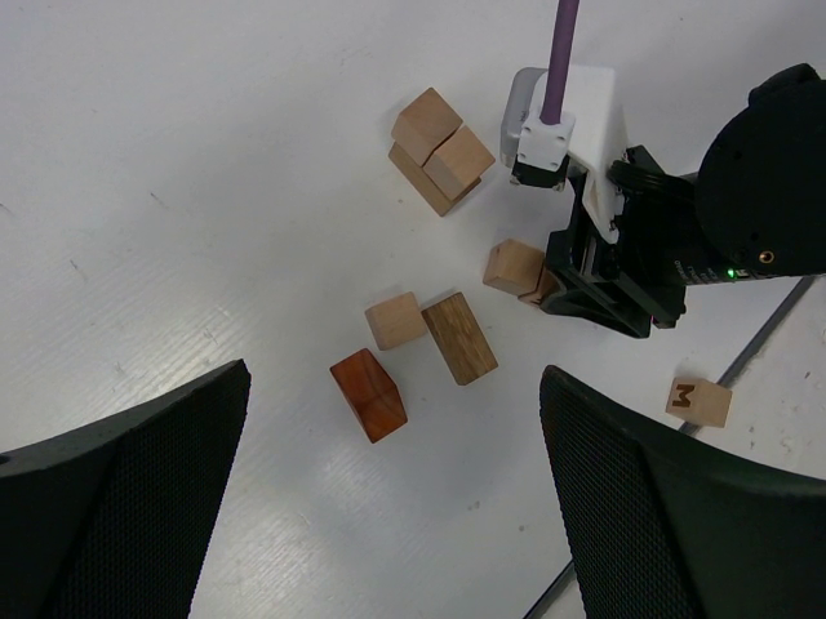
Input: Tell me: the letter or the tan cube, which is nearer the camera? Reply in plain English.
Output: It's the tan cube.
Input: Tell me the width of the tan cube in the real world. [centimeters] Reply in plain English.
Output: 3.4 centimeters wide.
Input: What would you say the width of the reddish block is? [centimeters] Reply in plain English.
Output: 3.1 centimeters
Input: From the camera, how far is the oak cuboid? [centimeters] Reply in plain English.
Output: Somewhere near 35.2 centimeters.
Input: how long the reddish block is? [centimeters] Reply in plain English.
Output: around 5.8 centimeters
